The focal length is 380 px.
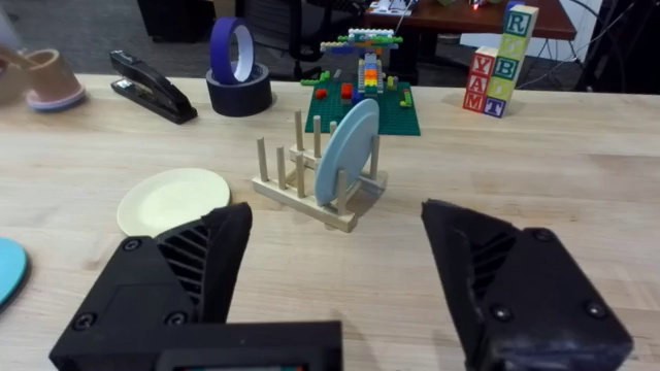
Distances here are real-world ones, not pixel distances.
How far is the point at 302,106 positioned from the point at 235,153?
0.475 feet

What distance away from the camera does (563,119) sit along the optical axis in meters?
0.55

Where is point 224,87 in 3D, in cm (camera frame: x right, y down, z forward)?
(-15.4, -13.1, 52.8)

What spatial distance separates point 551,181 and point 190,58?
118.63 inches

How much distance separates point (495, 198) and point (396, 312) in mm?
189

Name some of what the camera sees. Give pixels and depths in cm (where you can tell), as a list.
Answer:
- dish rack [308,186]
- pale blue plate [345,152]: 34.1 cm
- turquoise plate [8,270]: 33.9 cm

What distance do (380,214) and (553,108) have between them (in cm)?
36.6

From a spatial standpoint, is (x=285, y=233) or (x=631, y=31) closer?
(x=285, y=233)

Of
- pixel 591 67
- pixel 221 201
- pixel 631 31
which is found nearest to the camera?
pixel 221 201

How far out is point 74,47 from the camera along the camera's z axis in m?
3.12

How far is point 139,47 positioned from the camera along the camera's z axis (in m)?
3.12

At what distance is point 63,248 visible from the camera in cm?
36.7

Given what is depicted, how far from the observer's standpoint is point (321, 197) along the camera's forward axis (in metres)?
0.36

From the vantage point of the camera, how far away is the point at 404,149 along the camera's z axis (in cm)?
49.2

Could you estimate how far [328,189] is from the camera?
0.35 metres

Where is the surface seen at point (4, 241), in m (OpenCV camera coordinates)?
(-0.320, 0.060, 0.366)

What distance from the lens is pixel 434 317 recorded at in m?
0.31

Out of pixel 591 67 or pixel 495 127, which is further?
pixel 591 67
